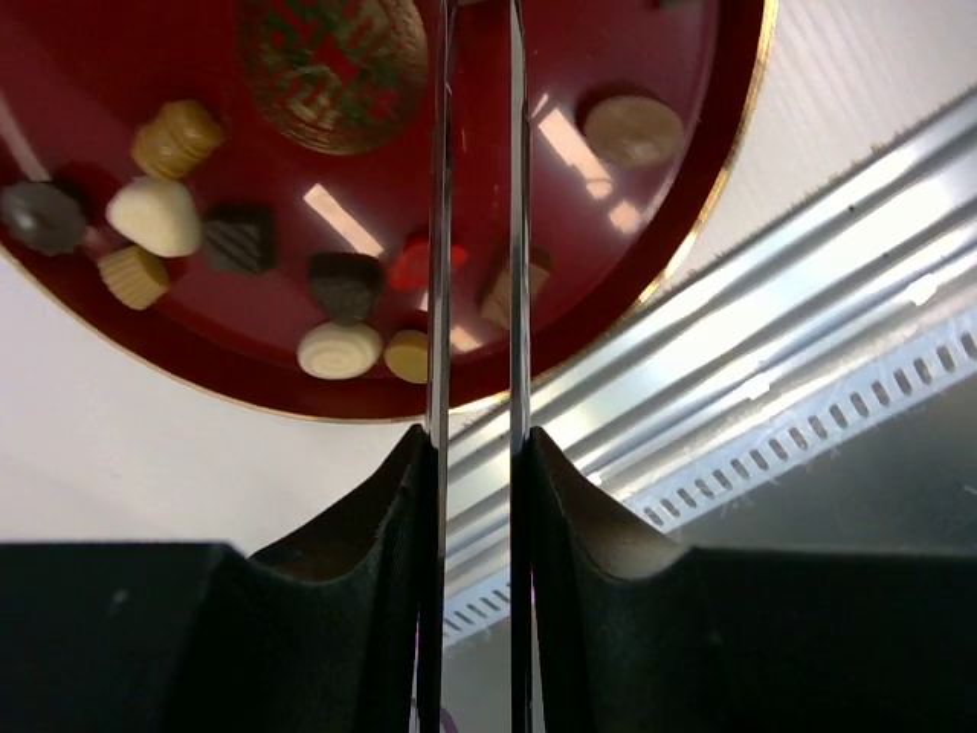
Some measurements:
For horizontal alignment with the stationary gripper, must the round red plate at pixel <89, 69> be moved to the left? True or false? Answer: False
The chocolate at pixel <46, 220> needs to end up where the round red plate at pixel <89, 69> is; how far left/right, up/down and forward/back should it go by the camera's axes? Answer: 2.3 centimetres to the right, 5.4 centimetres up, 1.0 centimetres back
